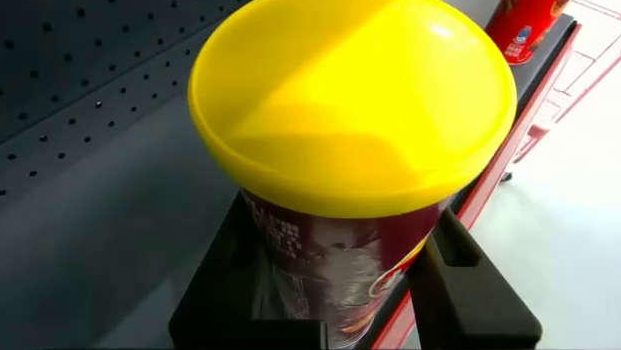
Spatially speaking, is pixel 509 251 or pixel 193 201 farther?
pixel 509 251

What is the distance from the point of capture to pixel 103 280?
0.250m

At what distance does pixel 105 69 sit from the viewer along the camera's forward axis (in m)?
0.292

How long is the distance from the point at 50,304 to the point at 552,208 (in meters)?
1.667

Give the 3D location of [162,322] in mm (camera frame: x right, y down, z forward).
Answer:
(-107, 107, 235)

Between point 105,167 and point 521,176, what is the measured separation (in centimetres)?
161.5

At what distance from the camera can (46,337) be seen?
0.227m

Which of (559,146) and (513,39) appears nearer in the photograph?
(513,39)

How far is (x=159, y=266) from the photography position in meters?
0.257

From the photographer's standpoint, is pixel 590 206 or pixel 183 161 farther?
pixel 590 206

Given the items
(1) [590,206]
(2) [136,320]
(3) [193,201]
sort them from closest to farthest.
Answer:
(2) [136,320]
(3) [193,201]
(1) [590,206]

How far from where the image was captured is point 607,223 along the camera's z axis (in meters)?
1.341

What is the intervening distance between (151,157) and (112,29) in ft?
0.375

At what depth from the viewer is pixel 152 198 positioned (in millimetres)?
291

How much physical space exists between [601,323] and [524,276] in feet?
0.873

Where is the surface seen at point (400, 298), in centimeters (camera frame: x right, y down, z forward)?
(6.8, 9.4, 24.7)

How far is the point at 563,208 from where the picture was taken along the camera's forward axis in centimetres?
137.9

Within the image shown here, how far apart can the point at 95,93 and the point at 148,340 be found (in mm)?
217

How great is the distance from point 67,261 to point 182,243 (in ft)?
0.292

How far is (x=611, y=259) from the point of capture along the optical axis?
126.3 centimetres

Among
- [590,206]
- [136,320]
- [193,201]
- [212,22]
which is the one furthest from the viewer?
[590,206]

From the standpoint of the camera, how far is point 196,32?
0.349 m

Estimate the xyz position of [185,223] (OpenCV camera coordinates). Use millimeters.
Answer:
(-107, 42, 279)
